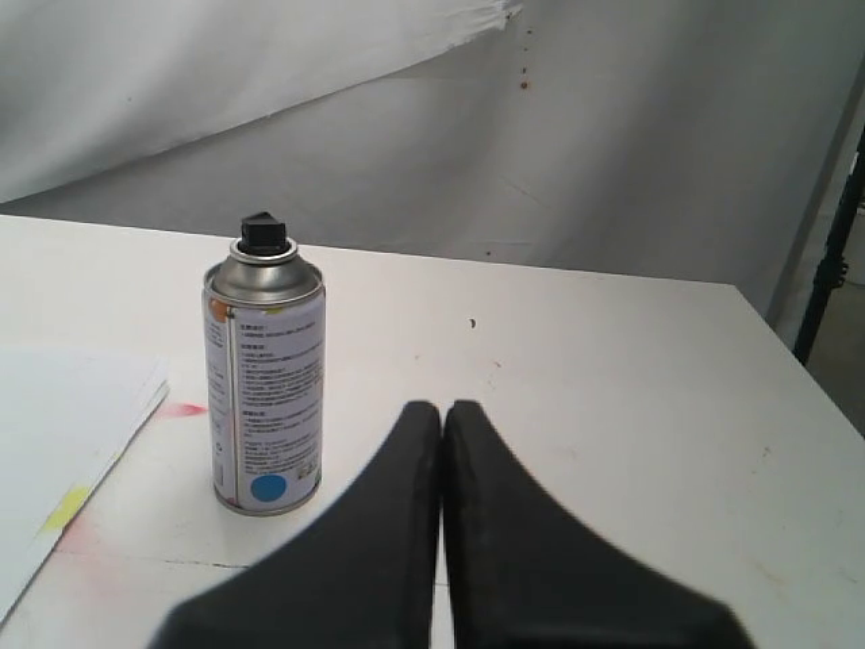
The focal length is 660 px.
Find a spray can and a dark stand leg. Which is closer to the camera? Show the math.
Spray can: at (266, 386), depth ≈ 33.2 cm
Dark stand leg: at (827, 258), depth ≈ 102.7 cm
Depths: 33.2 < 102.7
Closer: spray can
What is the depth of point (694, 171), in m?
0.992
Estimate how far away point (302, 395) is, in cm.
34.6
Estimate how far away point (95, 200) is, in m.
0.957
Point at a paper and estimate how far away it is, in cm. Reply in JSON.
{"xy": [61, 438], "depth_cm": 40.3}
